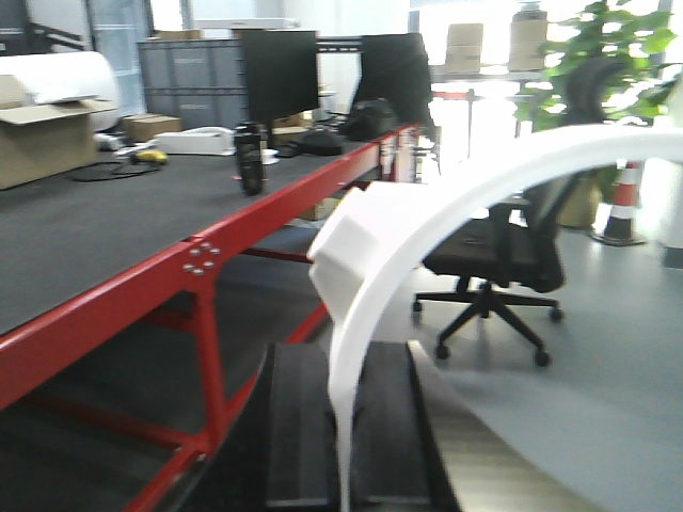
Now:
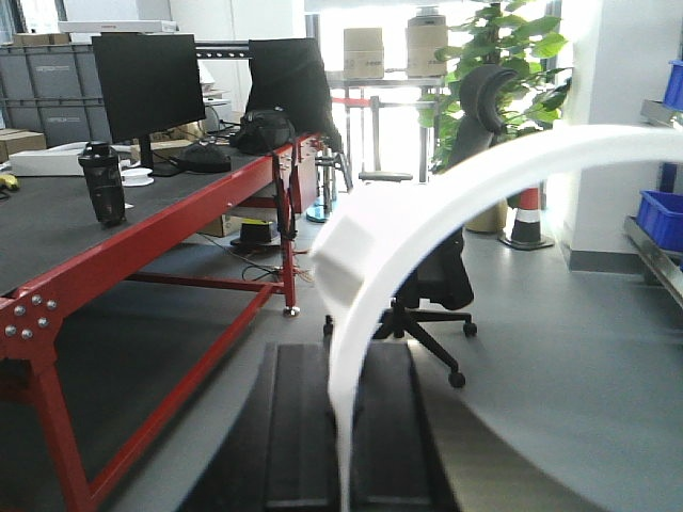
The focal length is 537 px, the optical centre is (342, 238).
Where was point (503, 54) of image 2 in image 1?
[606, 50]
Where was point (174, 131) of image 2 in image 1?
[291, 119]
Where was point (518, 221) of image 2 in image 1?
[612, 217]
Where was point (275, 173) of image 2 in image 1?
[378, 158]
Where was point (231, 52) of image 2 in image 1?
[344, 47]
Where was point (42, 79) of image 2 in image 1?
[180, 70]
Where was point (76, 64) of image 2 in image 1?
[210, 57]
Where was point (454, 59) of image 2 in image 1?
[557, 53]
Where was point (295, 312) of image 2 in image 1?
hidden
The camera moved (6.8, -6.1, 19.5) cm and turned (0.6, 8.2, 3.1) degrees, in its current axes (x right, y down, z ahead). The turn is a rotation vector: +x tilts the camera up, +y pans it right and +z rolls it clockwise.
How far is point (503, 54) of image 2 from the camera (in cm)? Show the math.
Match in image 1: (606, 50)
Lens distortion: small
Corrected for the turn = (606, 50) rotated by (-0.6, -8.2, -3.1) degrees = (506, 55)
Disparity in x = 506 − 503 = 3 px, too small to triangulate
Estimated depth ≈ 287.0 cm
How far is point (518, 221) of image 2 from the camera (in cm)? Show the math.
Match in image 1: (612, 217)
Lens distortion: small
Corrected for the turn = (612, 217) rotated by (-0.6, -8.2, -3.1) degrees = (520, 212)
Disparity in y = 212 − 221 = -9 px, too small to triangulate
Estimated depth ≈ 299.8 cm
